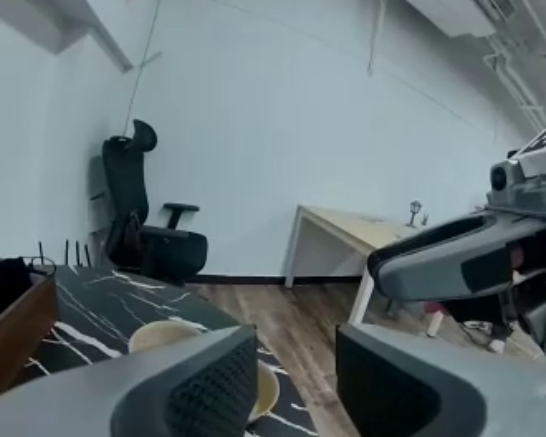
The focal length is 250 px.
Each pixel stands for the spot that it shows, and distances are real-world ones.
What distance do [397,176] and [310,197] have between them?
1.065 m

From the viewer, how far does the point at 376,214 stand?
7.964 feet

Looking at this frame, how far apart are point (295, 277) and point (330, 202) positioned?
75.7 centimetres

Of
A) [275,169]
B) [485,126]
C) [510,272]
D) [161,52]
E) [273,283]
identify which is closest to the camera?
[510,272]

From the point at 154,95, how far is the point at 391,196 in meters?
2.322

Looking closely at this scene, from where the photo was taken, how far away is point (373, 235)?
1438 millimetres

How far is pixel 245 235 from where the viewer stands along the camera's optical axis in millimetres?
2006

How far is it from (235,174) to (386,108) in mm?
1597

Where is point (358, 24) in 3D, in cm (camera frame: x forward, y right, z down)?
(182.6, 75.1, -177.7)

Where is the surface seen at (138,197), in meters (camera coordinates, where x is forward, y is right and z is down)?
(1.443, -0.826, -0.120)

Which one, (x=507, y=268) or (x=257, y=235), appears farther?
(x=257, y=235)

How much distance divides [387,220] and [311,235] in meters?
0.760

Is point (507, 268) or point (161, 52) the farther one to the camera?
point (161, 52)

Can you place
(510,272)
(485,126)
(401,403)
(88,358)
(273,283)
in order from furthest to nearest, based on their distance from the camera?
(485,126)
(273,283)
(88,358)
(510,272)
(401,403)

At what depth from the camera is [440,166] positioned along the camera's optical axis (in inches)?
102.80

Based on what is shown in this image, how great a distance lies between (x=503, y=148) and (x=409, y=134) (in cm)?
256.0

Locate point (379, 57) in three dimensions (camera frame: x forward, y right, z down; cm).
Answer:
(198.9, 100.2, -154.7)

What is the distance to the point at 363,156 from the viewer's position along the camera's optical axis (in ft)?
7.208

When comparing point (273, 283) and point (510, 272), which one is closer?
point (510, 272)

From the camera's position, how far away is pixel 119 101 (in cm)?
135.9

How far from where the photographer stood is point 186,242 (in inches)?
57.93

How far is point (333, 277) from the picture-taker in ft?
7.989

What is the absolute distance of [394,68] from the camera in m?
2.073
